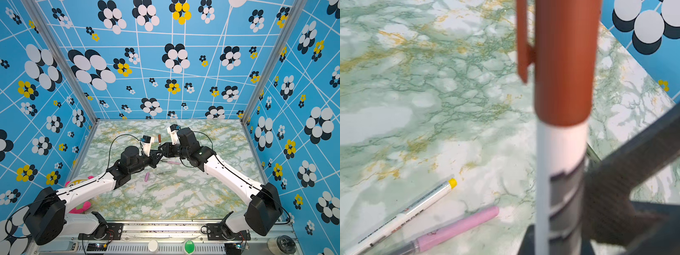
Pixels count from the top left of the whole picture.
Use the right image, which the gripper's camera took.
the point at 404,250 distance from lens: 27 cm
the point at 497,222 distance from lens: 32 cm
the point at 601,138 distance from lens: 44 cm
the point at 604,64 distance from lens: 55 cm
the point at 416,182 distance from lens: 31 cm
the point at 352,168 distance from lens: 30 cm
